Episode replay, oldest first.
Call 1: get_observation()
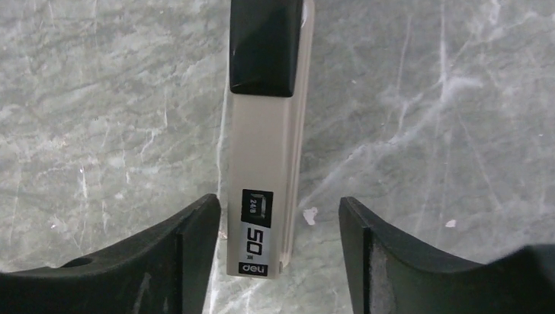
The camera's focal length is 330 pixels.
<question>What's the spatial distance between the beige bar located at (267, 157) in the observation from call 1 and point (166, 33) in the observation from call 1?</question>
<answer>~101 mm</answer>
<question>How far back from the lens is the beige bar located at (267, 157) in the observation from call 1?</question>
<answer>~135 mm</answer>
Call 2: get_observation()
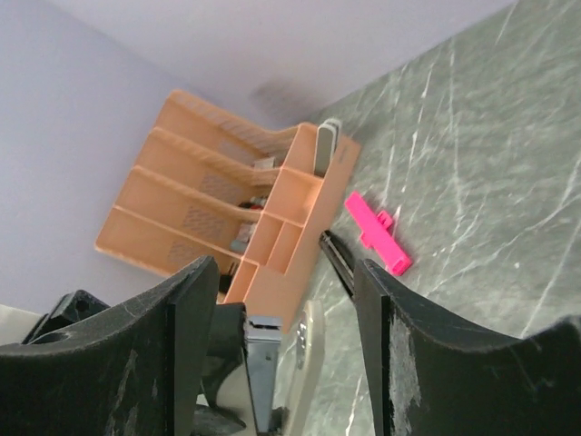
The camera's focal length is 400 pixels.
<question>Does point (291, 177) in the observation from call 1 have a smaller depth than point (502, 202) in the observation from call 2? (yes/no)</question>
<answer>yes</answer>
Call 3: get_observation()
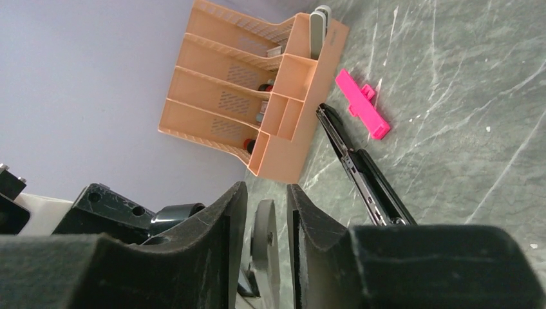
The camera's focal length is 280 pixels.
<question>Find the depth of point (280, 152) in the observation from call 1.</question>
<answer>~135 mm</answer>
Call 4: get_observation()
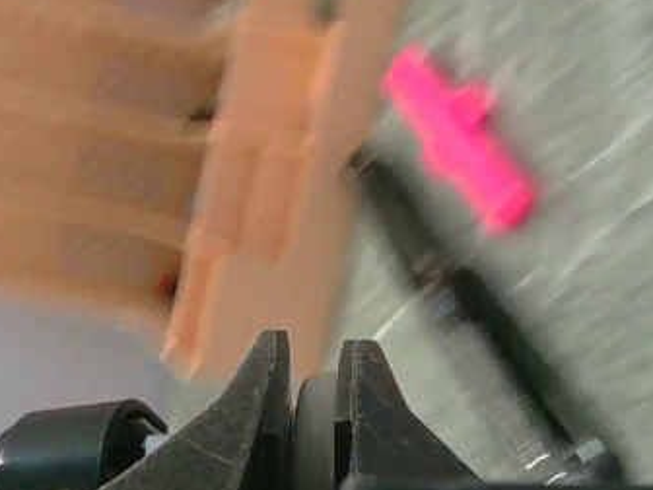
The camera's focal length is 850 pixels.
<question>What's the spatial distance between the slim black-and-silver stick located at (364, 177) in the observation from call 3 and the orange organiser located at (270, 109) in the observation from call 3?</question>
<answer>~272 mm</answer>
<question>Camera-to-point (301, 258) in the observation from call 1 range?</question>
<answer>~178 mm</answer>
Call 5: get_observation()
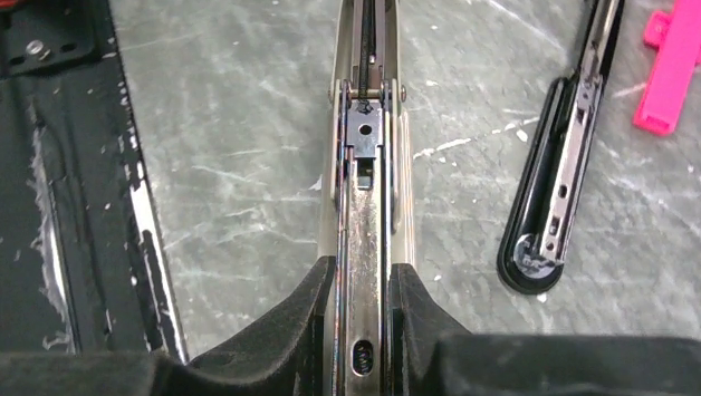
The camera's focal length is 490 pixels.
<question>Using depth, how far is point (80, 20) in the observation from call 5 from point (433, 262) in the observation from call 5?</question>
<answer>~303 mm</answer>
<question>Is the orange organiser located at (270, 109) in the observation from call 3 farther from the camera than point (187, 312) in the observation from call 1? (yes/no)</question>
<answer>yes</answer>
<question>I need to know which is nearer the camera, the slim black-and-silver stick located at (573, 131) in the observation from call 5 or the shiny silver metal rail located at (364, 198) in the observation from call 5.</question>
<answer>the shiny silver metal rail</answer>
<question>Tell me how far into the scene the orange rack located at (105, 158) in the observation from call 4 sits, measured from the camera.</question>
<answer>~804 mm</answer>
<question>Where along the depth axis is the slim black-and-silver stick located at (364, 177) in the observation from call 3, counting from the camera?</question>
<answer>~365 mm</answer>
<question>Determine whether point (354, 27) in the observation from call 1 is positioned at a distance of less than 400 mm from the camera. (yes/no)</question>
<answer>yes</answer>
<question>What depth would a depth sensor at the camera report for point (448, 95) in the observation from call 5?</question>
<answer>~346 mm</answer>
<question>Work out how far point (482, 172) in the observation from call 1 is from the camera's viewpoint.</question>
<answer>~174 mm</answer>
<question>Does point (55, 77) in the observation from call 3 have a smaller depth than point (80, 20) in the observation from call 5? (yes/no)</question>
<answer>no</answer>
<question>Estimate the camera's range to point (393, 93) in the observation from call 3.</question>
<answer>~389 mm</answer>
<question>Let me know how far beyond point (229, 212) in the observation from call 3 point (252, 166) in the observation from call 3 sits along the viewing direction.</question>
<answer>~473 mm</answer>
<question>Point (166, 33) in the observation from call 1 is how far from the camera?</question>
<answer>~184 mm</answer>
